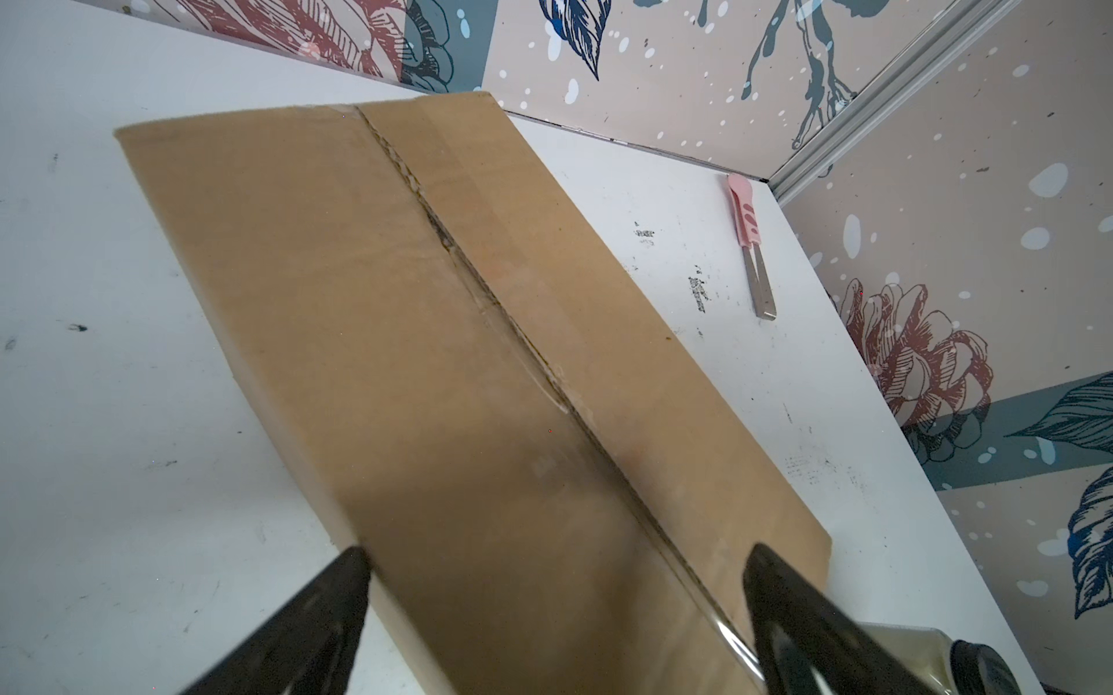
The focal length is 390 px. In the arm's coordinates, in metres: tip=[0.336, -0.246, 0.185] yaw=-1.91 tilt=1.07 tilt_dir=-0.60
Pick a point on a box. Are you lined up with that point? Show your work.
Box: at (504, 432)
Spot straight below the gripper: (531, 567)
Offset right in the picture: about -0.010 m
Offset up in the picture: about 0.034 m
Picture right, in the arm's axes = (cos(yaw), sin(yaw)) = (cos(-1.91), sin(-1.91)) = (-0.333, -0.943)
Picture up, in the arm's axes = (-sin(yaw), cos(yaw)) = (0.943, -0.333)
Move = offset right * picture right + offset up * picture up = -0.010 * (-0.333, -0.943) + 0.034 * (0.943, -0.333) = (0.035, -0.002) m
Goal = tip + move = (0.336, -0.246) + (0.035, -0.002) = (0.371, -0.248) m
Length of the move = sqrt(0.035^2 + (-0.002)^2) = 0.035 m
Lined up (within 0.02 m)? 0.035 >= 0.02, so no
